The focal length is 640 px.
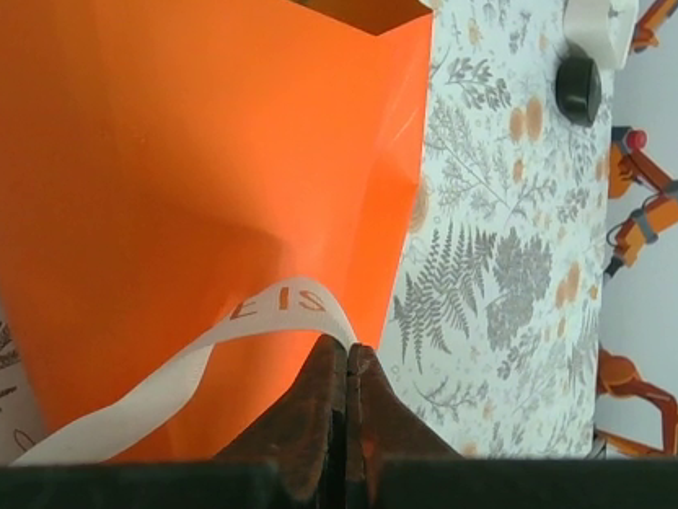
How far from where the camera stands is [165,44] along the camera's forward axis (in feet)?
0.460

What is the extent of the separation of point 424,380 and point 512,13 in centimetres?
29.6

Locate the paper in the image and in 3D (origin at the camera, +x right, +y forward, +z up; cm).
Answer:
(154, 124), at (-4.2, 14.7, 3.0)

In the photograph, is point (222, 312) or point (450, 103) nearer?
point (222, 312)

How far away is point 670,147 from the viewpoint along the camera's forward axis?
0.795 metres

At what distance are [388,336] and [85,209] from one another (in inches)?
10.68

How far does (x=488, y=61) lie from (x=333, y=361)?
0.408 m

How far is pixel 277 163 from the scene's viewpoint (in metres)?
0.167

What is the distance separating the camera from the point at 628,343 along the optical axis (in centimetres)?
86.0

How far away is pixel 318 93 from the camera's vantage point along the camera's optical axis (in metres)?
0.168

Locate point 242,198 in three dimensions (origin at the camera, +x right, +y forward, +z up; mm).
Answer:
(-25, 164, 14)

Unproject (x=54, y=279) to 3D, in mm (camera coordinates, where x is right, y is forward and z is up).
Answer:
(-73, 164, -7)

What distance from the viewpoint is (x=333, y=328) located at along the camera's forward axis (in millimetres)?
154

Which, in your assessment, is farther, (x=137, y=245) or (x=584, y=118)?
(x=584, y=118)

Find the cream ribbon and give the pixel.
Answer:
[201, 362]

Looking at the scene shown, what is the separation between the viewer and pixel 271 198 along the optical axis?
0.169m

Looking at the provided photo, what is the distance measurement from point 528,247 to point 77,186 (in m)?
0.492

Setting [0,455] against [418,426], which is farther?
[0,455]

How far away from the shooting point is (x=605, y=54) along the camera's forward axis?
62.3cm
